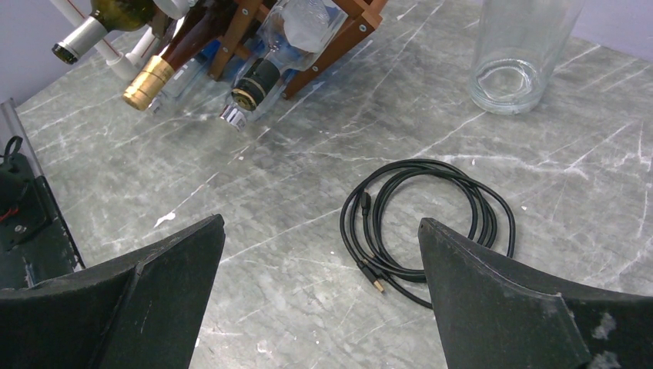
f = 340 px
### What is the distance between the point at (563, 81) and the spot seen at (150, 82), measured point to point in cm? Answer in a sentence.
The distance separating the point at (563, 81) and the spot seen at (150, 82) is roughly 51.8 centimeters.

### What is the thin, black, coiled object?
A cable

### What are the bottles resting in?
The bottles are resting in a wooden rack.

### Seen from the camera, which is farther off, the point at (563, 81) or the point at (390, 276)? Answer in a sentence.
Of the point at (563, 81) and the point at (390, 276), the more remote from the camera is the point at (563, 81).

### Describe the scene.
A grey, marble-look surface holds a coiled black cable, a clear glass container and a wooden rack with bottles. Two dark gripper fingers reach in from the bottom of the view. Part of a dark object is visible at the left edge.

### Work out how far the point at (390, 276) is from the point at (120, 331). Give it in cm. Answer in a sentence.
The segment joining the point at (390, 276) and the point at (120, 331) has a length of 30.8 centimeters.

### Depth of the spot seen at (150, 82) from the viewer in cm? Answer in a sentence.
The estimated depth of the spot seen at (150, 82) from the camera is 38.6 centimeters.

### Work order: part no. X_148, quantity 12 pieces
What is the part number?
X_148

